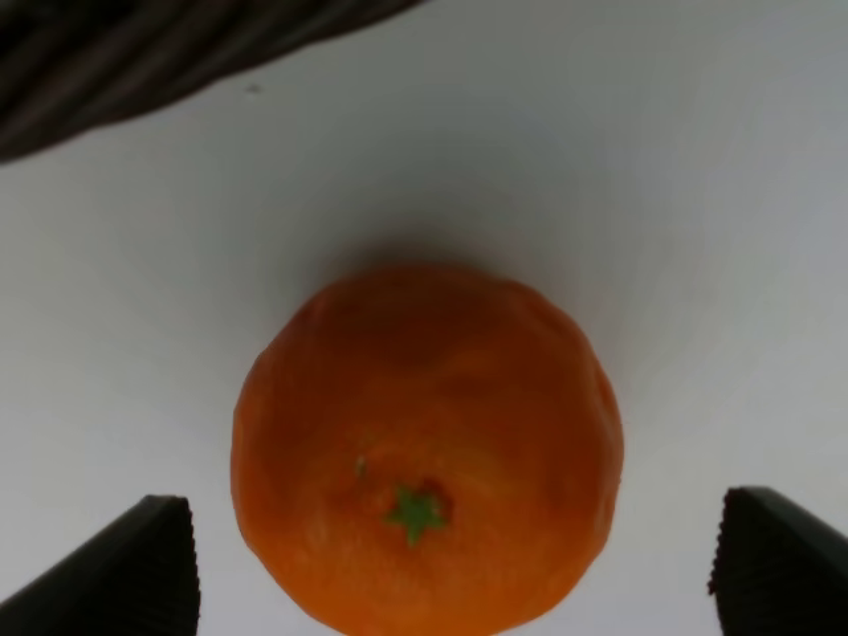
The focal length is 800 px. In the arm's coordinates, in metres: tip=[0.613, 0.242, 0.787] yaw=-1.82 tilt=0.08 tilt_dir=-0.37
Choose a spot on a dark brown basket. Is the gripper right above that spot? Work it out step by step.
Dark brown basket: pixel (86, 65)
Going straight down, the gripper lands at: (449, 500)
Gap right in the image ≈ -0.067 m
Gap up in the image ≈ 0.065 m
Image right, in the arm's axes = (cos(yaw), sin(yaw)) = (cos(-1.82), sin(-1.82)) = (-0.247, -0.969)
Image up, in the arm's axes = (-sin(yaw), cos(yaw)) = (0.969, -0.247)
Move = gap right × image right + gap up × image up = -0.067 × (-0.247, -0.969) + 0.065 × (0.969, -0.247) = (0.080, 0.049) m
Target = tip + move = (0.613, 0.242) + (0.080, 0.049) = (0.693, 0.291) m
Distance to move = √(0.080² + 0.049²) = 0.094 m
Lined up (within 0.02 m)? 0.094 ≥ 0.02, so no
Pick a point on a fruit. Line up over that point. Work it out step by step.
Fruit: pixel (428, 447)
Going straight down, the gripper lands at: (449, 500)
Gap right in the image ≈ -0.003 m
Gap up in the image ≈ 0.008 m
Image right, in the arm's axes = (cos(yaw), sin(yaw)) = (cos(-1.82), sin(-1.82)) = (-0.247, -0.969)
Image up, in the arm's axes = (-sin(yaw), cos(yaw)) = (0.969, -0.247)
Move = gap right × image right + gap up × image up = -0.003 × (-0.247, -0.969) + 0.008 × (0.969, -0.247) = (0.008, 0.001) m
Target = tip + move = (0.613, 0.242) + (0.008, 0.001) = (0.621, 0.243) m
Distance to move = √(0.008² + 0.001²) = 0.008 m
Lined up before moving (within 0.02 m)? 0.008 < 0.02, so yes
